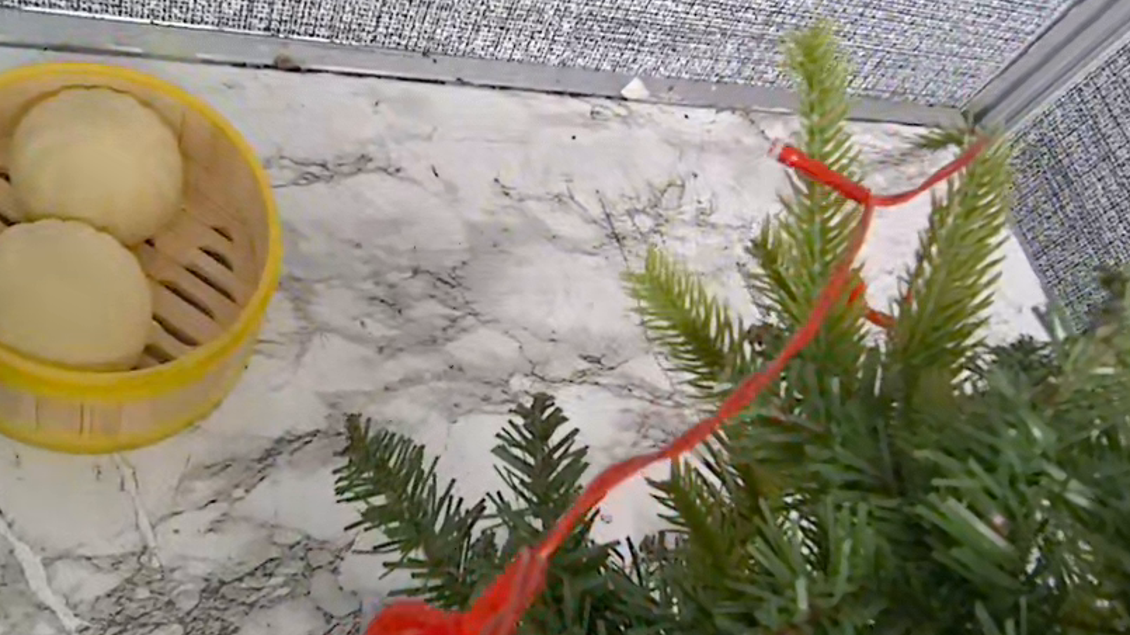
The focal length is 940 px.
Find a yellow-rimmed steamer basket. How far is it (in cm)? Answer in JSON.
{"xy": [209, 260], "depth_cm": 45.8}
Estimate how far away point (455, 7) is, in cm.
61.9
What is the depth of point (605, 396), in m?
0.54
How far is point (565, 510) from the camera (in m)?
0.24
